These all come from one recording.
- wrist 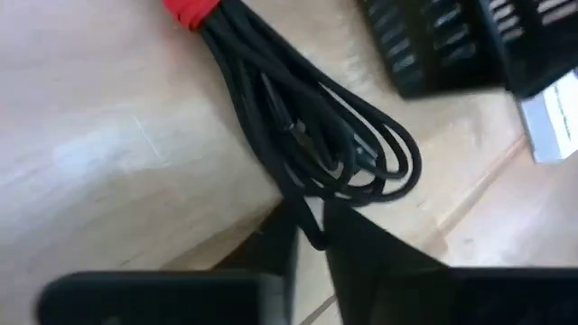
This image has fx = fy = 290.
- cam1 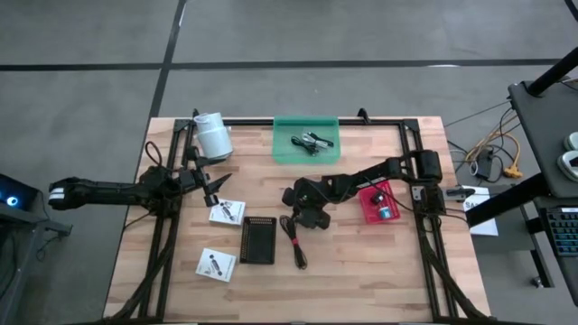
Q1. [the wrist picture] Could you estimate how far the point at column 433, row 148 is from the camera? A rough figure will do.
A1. 151 millimetres from the camera.

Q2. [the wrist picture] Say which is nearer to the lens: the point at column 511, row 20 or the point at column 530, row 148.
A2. That's the point at column 511, row 20.

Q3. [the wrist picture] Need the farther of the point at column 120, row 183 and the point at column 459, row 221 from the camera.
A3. The point at column 459, row 221.

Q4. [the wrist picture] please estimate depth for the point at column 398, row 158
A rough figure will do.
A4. Close to 127 millimetres.

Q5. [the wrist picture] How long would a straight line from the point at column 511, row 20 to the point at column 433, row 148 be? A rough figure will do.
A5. About 88 millimetres, straight-line.

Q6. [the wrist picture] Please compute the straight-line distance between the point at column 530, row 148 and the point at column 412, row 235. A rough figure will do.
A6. Roughly 129 millimetres in a straight line.

